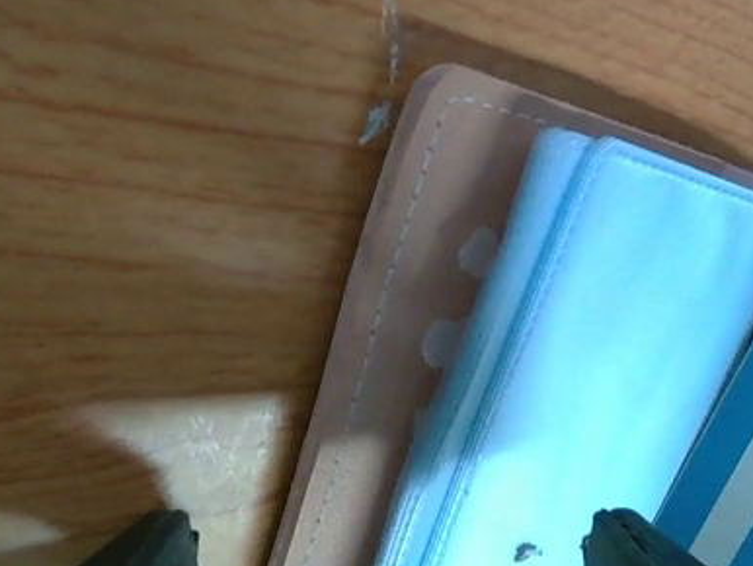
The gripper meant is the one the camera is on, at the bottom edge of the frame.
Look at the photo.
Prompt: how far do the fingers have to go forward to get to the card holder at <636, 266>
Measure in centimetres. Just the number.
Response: 2.7

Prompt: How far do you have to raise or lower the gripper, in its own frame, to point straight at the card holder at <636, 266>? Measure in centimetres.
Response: up: 2.8

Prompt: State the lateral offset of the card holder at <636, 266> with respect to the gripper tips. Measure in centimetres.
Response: right: 3.5

